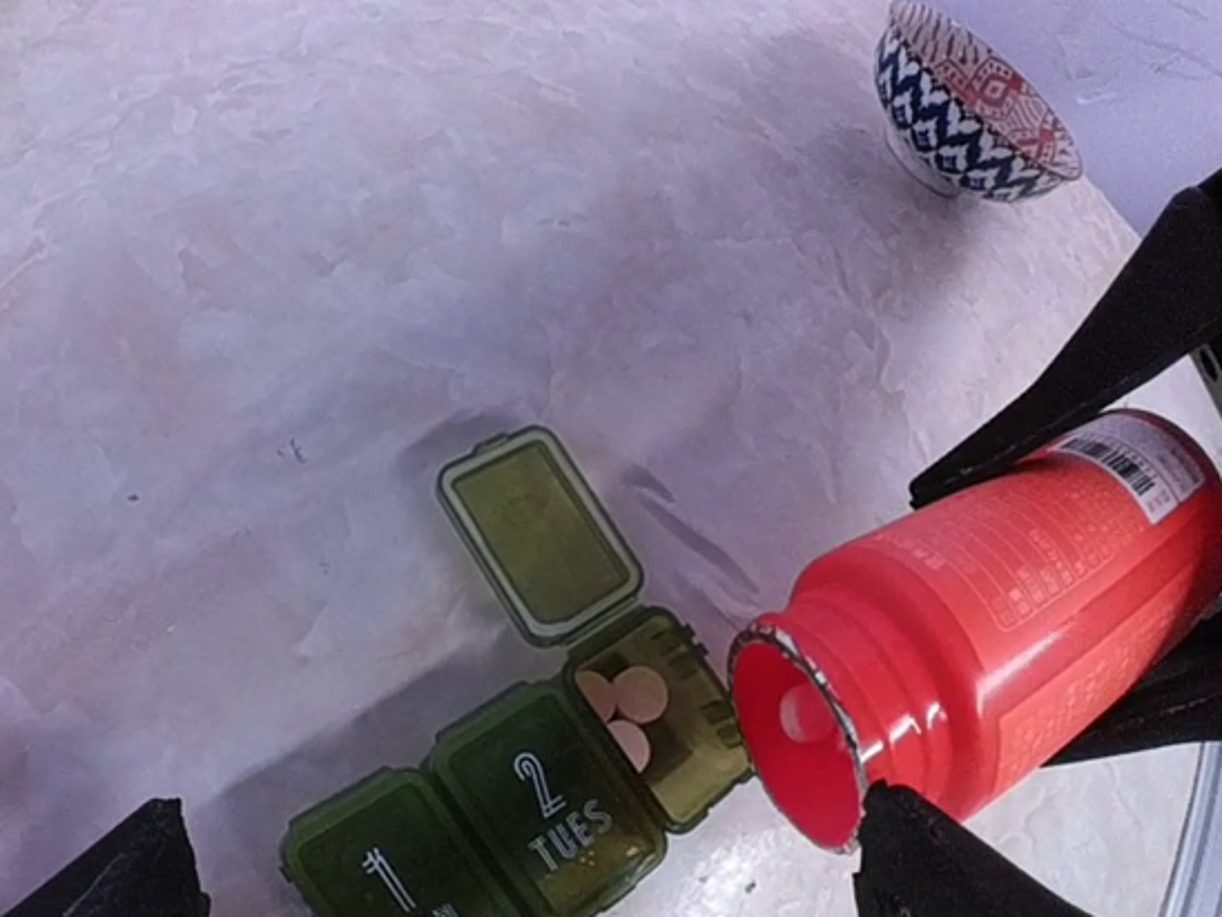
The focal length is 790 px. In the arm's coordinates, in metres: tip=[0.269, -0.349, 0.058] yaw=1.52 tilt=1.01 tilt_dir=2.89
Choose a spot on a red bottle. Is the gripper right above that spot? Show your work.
Red bottle: at (948, 645)
Spot straight below the gripper: (475, 852)
Gap right in the image ≈ 0.054 m
Gap up in the image ≈ 0.021 m
Image right, in the arm's axes = (cos(yaw), sin(yaw)) = (cos(1.52), sin(1.52)) = (0.051, 0.999)
Image up, in the arm's axes = (-sin(yaw), cos(yaw)) = (-0.999, 0.051)
Move = gap right · image right + gap up · image up = 0.054 · (0.051, 0.999) + 0.021 · (-0.999, 0.051) = (-0.018, 0.055) m
New position = tip + move = (0.269, -0.349) + (-0.018, 0.055) = (0.251, -0.294) m
Distance to move = √((-0.018)² + 0.055²) = 0.058 m
Lined up (within 0.02 m)? 0.058 ≥ 0.02, so no
